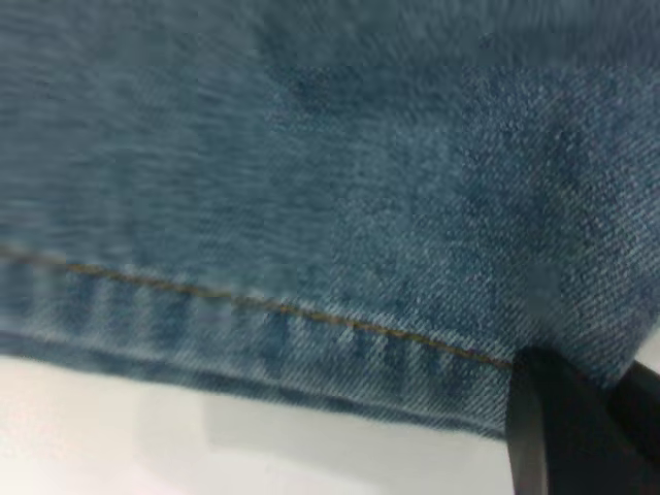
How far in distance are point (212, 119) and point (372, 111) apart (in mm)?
32

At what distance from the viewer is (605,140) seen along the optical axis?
120mm

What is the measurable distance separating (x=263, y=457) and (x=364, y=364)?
3.6 cm

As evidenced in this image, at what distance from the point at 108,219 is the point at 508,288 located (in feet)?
0.278

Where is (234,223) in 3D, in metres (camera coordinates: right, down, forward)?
(-0.022, -0.007, 0.134)

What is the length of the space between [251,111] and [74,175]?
1.53 inches

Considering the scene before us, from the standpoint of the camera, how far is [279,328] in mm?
136

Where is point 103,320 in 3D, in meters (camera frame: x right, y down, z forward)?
(-0.050, 0.014, 0.136)

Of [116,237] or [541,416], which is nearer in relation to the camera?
[541,416]

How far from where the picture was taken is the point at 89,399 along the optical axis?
14.5 centimetres

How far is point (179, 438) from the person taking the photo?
0.148m

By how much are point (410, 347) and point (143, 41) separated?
8.1 centimetres

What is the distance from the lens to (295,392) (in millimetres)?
141

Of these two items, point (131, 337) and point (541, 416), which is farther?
point (131, 337)

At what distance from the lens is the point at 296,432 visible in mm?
146

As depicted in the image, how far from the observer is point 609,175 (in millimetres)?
121

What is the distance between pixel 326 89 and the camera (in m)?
0.127

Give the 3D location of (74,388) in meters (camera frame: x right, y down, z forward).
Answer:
(-0.060, 0.030, 0.145)

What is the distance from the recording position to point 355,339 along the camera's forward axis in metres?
0.134
